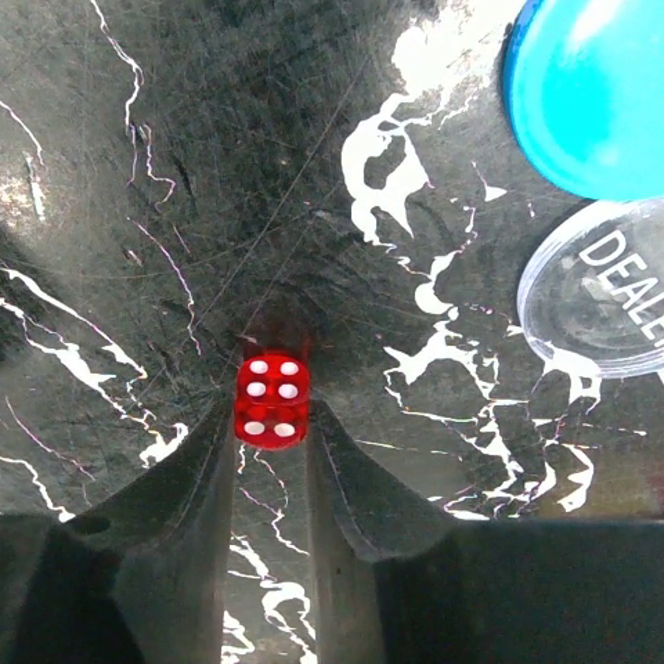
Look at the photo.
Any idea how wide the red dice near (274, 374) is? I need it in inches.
0.7 inches.

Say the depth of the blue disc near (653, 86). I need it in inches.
3.9 inches.

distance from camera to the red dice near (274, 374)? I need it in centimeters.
14.8 centimeters.

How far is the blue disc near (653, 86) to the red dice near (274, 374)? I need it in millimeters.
95 millimeters.

